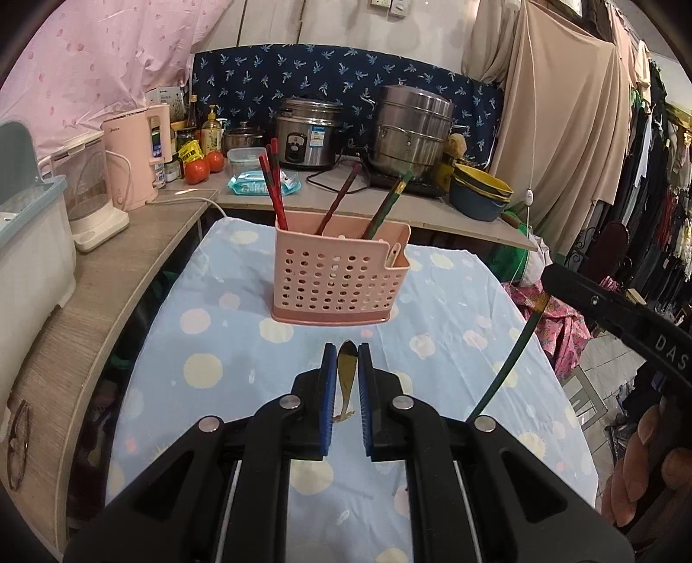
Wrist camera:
The basket seen at (332, 278) is approximately 17.9 cm in width.
The real-world distance between the chopstick seen at (357, 169) and the basket seen at (332, 278) is approximately 15.1 cm.
Relative to the camera, the basket seen at (332, 278) sits at a depth of 34.3 cm.
